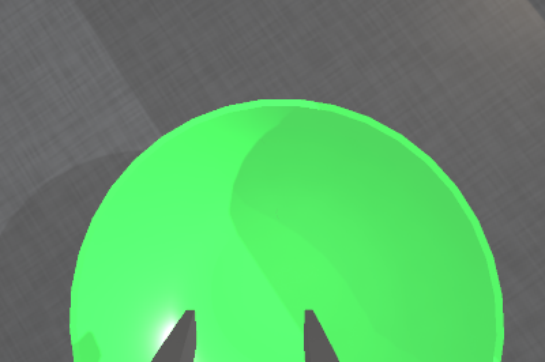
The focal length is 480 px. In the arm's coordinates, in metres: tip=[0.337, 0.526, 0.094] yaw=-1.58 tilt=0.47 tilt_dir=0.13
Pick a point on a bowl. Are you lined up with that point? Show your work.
Bowl: pixel (274, 253)
Where the gripper would land: (273, 275)
Offset right in the picture: about 0.000 m
Offset up in the picture: about 0.011 m
Picture right, in the arm's axes = (cos(yaw), sin(yaw)) = (cos(-1.58), sin(-1.58)) = (-0.009, -1.000)
Picture up, in the arm's axes = (-sin(yaw), cos(yaw)) = (1.000, -0.009)
Move = offset right * picture right + offset up * picture up = 0.000 * (-0.009, -1.000) + 0.011 * (1.000, -0.009) = (0.011, 0.000) m
Goal = tip + move = (0.337, 0.526) + (0.011, 0.000) = (0.348, 0.526) m
Length of the move = sqrt(0.011^2 + 0.000^2) = 0.011 m
Lined up (within 0.02 m)? 0.011 < 0.02, so yes
